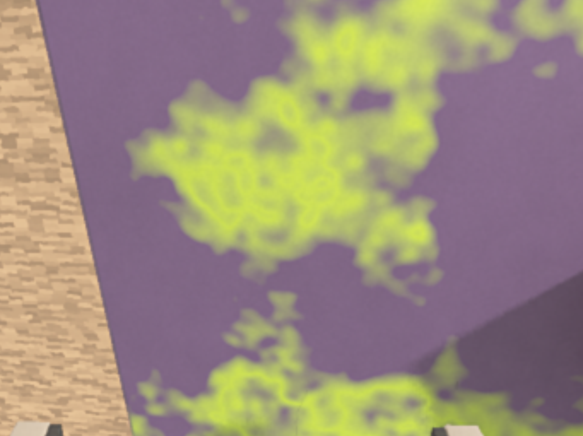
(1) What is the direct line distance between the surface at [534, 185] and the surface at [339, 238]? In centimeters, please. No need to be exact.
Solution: ~4cm
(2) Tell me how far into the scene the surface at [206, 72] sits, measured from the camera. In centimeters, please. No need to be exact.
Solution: ~11cm
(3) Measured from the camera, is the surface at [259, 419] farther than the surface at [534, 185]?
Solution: yes
